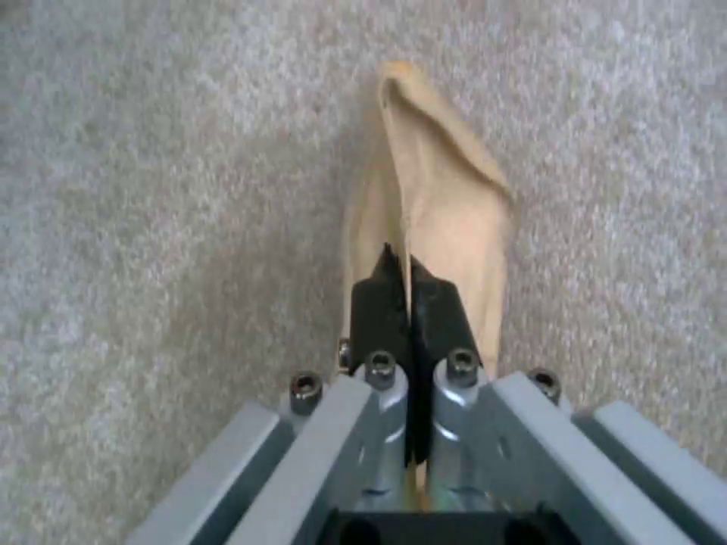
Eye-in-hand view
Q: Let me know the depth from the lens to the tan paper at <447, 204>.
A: about 6.9 in
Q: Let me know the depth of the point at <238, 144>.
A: about 8.3 in
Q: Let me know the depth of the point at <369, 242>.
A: about 6.2 in
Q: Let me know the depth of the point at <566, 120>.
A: about 8.3 in
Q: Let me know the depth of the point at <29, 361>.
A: about 7.0 in
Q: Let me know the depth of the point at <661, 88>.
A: about 8.5 in
